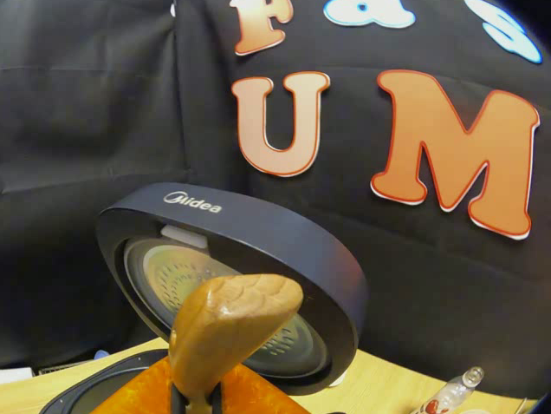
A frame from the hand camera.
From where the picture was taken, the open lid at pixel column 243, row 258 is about 117 millimeters away.
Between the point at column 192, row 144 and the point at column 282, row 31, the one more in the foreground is the point at column 282, row 31.
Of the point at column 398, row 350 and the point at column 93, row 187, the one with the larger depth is the point at column 93, row 187.
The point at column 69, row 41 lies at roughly 530 millimeters from the camera.
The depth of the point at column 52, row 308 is 669 millimeters.
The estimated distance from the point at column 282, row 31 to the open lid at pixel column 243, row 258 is 683 millimeters.
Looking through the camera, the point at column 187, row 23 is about 674 millimeters away.
